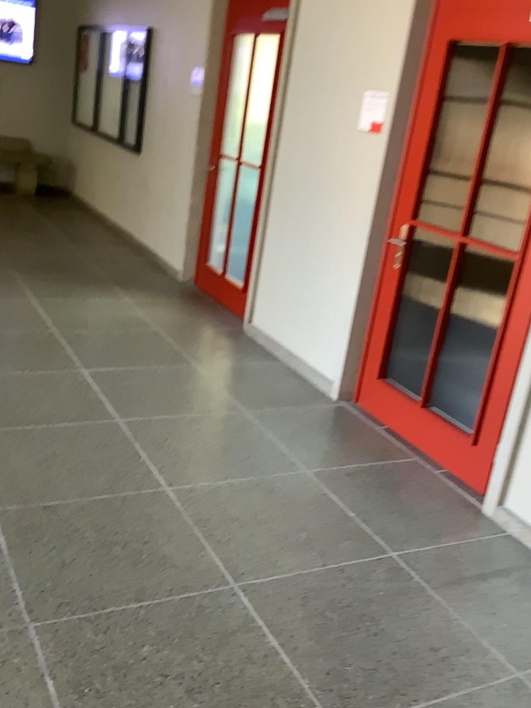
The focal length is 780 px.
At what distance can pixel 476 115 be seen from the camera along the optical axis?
3767 millimetres

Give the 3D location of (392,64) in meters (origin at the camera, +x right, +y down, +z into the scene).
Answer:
(0.66, -1.49, 3.96)

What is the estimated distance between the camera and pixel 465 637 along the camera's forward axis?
257cm

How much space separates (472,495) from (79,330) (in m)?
2.56

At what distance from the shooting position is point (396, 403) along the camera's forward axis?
416cm

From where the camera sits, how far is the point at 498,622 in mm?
2667

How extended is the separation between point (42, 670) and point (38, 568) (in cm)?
47

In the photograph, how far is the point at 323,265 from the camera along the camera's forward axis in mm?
4659

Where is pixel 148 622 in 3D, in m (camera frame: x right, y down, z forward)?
(-0.36, 0.83, 2.41)

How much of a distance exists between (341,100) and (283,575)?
284cm

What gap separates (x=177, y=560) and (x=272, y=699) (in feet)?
2.24

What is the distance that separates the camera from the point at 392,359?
13.9ft

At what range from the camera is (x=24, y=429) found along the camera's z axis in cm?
348

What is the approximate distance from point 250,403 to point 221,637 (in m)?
1.86

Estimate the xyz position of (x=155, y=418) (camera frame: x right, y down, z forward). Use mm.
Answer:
(-536, 314, 3798)

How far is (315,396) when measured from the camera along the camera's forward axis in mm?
4429

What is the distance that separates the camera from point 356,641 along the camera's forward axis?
247 cm

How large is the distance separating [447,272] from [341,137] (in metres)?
1.20
